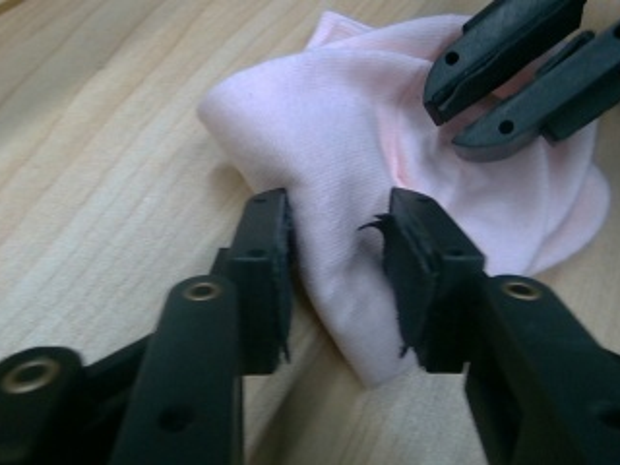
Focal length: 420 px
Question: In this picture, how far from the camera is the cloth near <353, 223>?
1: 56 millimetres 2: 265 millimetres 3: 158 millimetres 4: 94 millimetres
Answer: 4

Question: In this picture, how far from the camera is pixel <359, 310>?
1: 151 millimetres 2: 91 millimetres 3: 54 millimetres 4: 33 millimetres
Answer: 2

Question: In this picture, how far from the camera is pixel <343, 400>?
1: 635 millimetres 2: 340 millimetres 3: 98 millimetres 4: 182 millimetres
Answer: 3

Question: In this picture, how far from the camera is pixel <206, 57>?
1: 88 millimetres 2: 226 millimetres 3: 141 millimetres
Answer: 3

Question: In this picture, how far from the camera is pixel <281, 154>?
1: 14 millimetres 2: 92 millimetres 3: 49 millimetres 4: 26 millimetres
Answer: 2

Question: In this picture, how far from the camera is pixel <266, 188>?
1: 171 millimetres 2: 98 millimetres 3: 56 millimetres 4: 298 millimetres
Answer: 2

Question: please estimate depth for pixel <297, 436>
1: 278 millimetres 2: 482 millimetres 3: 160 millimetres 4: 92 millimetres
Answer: 4

